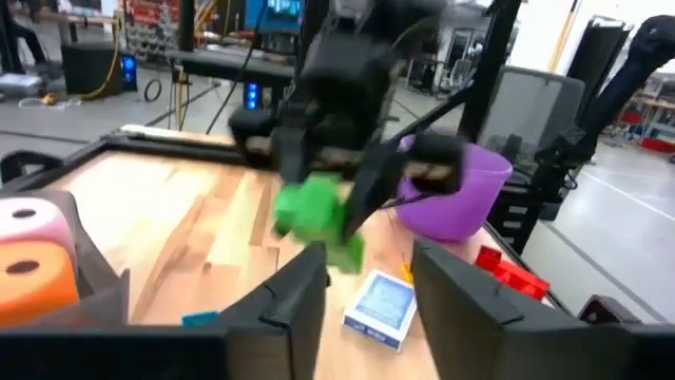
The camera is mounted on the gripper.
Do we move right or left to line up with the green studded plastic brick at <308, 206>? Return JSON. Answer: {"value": "left"}
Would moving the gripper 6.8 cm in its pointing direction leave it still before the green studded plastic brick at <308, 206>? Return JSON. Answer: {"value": true}
